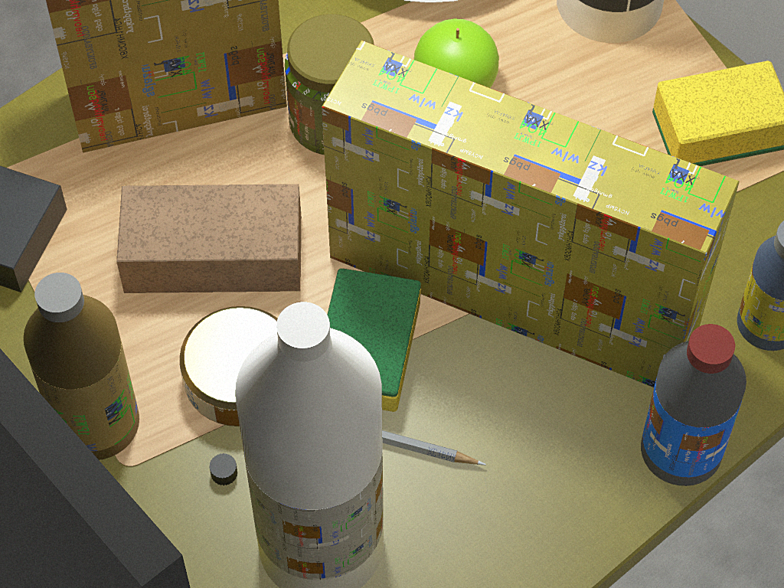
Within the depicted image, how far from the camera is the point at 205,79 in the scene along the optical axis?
149.5 centimetres

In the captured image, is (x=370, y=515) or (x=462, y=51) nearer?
(x=370, y=515)

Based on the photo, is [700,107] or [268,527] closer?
[268,527]

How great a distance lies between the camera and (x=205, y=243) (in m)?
1.435

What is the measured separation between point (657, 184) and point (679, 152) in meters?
0.228

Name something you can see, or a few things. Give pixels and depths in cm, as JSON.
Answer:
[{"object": "bottle", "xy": [81, 365], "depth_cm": 128.4}]

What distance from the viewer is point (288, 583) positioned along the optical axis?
1.329 metres

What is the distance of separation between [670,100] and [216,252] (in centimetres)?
37.3

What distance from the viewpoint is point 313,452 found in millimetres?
1143

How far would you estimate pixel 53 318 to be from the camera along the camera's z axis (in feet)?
4.116

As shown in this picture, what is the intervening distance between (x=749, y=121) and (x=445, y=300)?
27.6cm

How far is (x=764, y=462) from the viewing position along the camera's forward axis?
7.234 feet

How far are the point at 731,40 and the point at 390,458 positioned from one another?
39.32 inches

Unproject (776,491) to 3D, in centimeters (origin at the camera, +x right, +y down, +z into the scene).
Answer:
(43.2, 22.2, 218.7)

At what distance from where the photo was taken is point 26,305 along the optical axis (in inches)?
57.65

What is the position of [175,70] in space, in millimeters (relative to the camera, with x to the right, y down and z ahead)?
(-164, -170, 1476)

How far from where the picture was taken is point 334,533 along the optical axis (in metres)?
1.247

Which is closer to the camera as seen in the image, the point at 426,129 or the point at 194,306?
the point at 426,129
